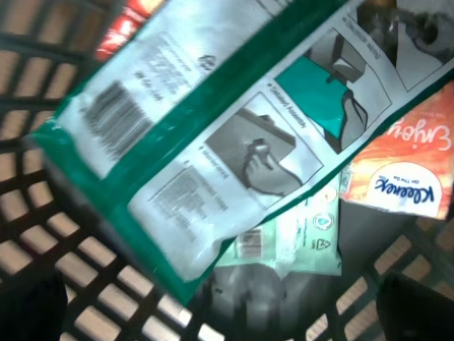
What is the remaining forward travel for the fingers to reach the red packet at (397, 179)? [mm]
84
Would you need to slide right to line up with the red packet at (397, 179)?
Yep
